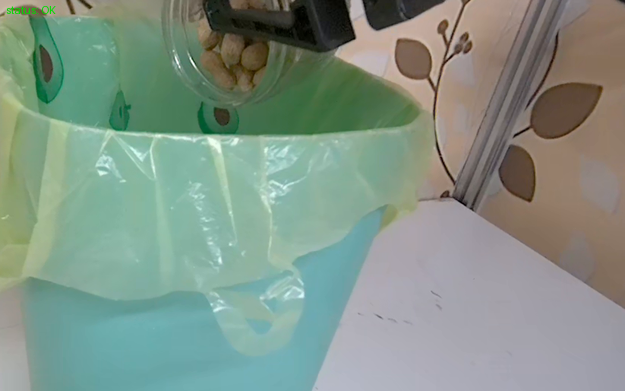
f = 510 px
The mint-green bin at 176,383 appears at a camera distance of 24.6 centimeters.
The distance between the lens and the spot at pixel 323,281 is 25.9 centimeters.
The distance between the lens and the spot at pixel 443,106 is 85.8 centimeters.
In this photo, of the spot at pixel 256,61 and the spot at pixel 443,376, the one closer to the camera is the spot at pixel 256,61.
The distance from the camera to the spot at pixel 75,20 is 32.1 centimeters.
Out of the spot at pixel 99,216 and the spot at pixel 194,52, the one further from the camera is the spot at pixel 194,52.
